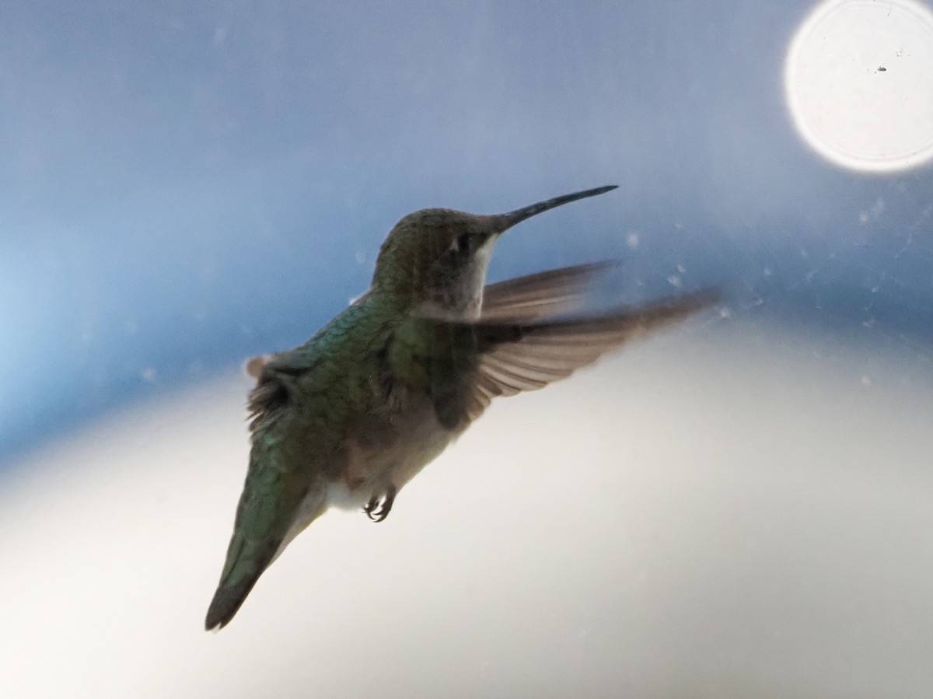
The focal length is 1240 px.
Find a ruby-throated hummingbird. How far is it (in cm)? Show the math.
Location: (410, 377)
Edge pixels: (209, 609), (612, 186)
Size in the image = √((612 - 209)² + (609 - 186)²) = 584 px
Real size ≈ 8.3 cm
Depth = focal length × real size / size in the image = 1240 × 8.3 / 584 = 17.6 cm
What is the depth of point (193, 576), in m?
0.228
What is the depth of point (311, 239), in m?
0.229
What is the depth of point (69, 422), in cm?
22.9
